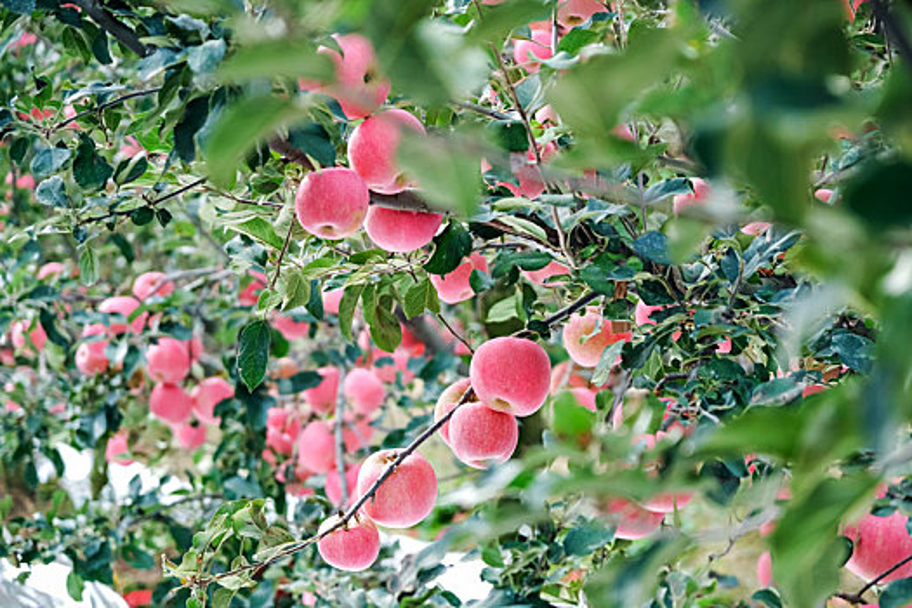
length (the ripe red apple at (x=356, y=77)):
7.6 cm.
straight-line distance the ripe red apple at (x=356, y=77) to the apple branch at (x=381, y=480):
41.4 cm.
